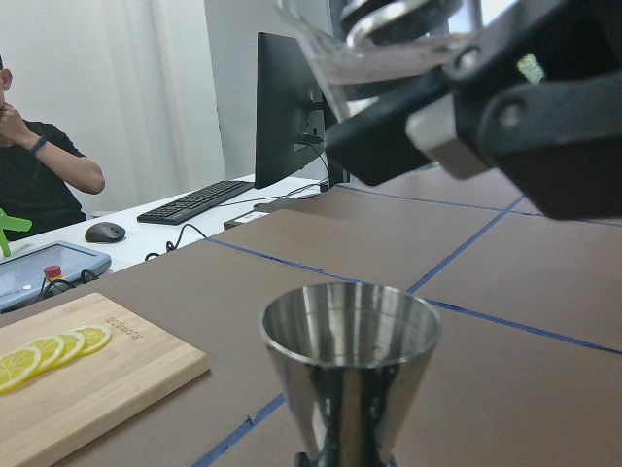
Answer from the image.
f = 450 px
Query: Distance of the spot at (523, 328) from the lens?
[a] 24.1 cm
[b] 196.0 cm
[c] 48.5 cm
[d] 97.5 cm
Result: c
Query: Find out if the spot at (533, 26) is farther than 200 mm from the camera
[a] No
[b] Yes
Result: a
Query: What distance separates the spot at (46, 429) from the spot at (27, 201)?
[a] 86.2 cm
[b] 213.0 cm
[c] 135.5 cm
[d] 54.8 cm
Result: c
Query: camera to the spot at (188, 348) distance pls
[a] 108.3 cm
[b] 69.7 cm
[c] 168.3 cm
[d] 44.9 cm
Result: d
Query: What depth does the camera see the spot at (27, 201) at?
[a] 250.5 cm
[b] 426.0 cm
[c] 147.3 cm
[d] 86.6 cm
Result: c
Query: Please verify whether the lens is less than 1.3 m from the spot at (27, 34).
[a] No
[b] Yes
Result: a
